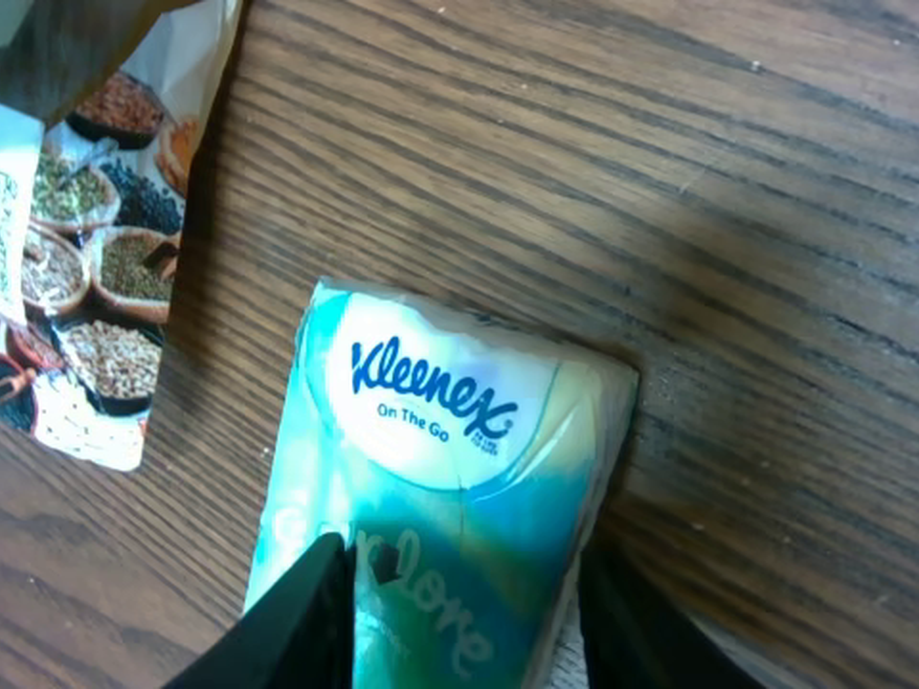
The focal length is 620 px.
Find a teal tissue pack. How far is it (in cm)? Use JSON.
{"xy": [458, 418], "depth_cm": 8.9}
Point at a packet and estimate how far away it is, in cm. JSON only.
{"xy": [27, 249], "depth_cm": 11.3}
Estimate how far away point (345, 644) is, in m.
0.087
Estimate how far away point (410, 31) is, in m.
0.121
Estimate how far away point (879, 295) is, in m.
0.094
